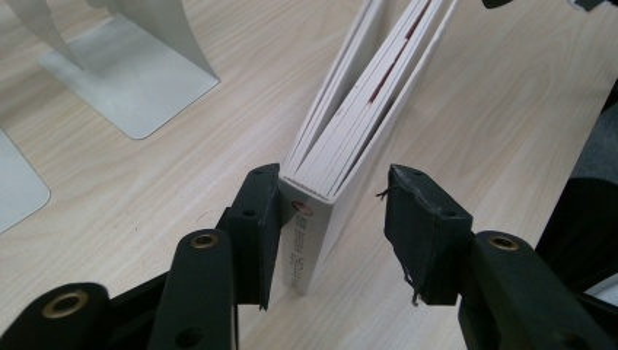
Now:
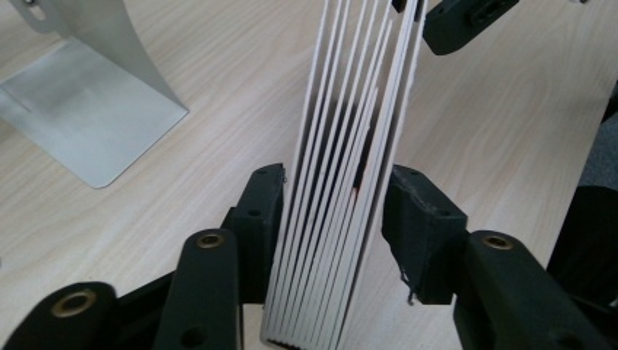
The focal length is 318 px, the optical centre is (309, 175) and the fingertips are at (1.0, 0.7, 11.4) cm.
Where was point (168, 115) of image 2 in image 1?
[201, 83]
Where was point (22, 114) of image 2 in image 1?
[73, 75]
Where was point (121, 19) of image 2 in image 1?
out of view
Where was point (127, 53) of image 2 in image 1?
[168, 28]
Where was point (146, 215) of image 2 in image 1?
[178, 164]
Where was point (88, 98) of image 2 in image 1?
[130, 65]
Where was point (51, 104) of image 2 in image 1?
[98, 68]
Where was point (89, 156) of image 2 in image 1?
[130, 113]
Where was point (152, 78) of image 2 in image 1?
[190, 51]
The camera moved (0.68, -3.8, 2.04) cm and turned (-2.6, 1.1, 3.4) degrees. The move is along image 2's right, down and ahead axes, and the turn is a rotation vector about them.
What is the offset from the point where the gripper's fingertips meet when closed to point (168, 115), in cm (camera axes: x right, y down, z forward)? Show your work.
Match in image 1: (201, 83)
Lens distortion: small
Corrected for the turn = (201, 83) rotated by (2.6, -1.1, -3.4) degrees = (187, 73)
Shift in y = 73 − 115 = -42 px
Pixels from centre = 73 − 175 = -102 px
Depth = (focal length × move down − pixels from centre × move ahead) / shift = (318 × (-3.8) − (-102) × 2.04) / (-42) = (-1208.4 − (-208.08)) / (-42) = -1000.32 / (-42) = 23.8 cm
Right of the camera = (x − centre x) × depth / focal length = (168 − 309) × 23.8 / 318 = -10.6 cm
Down from the camera = (y − centre y) × depth / focal length = (115 − 175) × 23.8 / 318 = -4.5 cm
From the fingertips = (right, down, depth) − fingertips = (-10.6, -4.5, 23.8) − (1.0, 0.7, 11.4) = (-11.6, -5.2, 12.4) cm
Between the fingers? no
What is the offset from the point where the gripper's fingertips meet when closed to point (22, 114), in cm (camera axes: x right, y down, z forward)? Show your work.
Match in image 1: (73, 75)
Lens distortion: small
Corrected for the turn = (73, 75) rotated by (2.6, -1.1, -3.4) degrees = (54, 72)
Shift in y = 72 − 114 = -42 px
Pixels from centre = 72 − 175 = -103 px
Depth = (focal length × move down − pixels from centre × move ahead) / shift = (318 × (-3.8) − (-103) × 2.04) / (-42) = (-1208.4 − (-210.12)) / (-42) = -998.28 / (-42) = 23.8 cm
Right of the camera ≈ -21.7 cm
Down from the camera ≈ -4.6 cm
From the fingertips = (right, down, depth) − fingertips = (-21.7, -4.6, 23.8) − (1.0, 0.7, 11.4) = (-22.7, -5.3, 12.4) cm
Between the fingers? no
